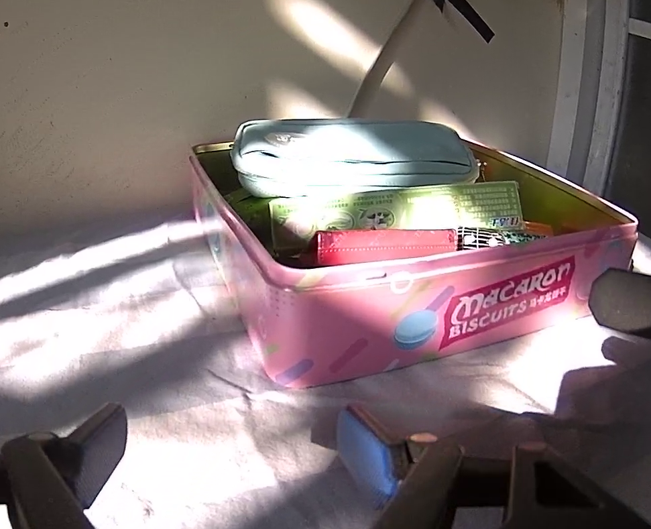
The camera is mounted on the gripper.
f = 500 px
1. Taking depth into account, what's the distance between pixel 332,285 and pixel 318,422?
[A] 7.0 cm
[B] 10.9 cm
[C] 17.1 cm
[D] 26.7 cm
A
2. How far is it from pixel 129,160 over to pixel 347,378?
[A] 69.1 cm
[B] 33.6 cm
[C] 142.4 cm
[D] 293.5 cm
B
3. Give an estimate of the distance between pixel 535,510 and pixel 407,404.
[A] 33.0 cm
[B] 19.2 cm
B
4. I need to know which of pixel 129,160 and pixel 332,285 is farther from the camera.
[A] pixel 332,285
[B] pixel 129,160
B
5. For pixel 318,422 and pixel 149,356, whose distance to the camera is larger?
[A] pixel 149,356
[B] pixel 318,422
A
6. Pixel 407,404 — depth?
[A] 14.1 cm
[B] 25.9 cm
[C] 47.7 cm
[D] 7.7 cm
B
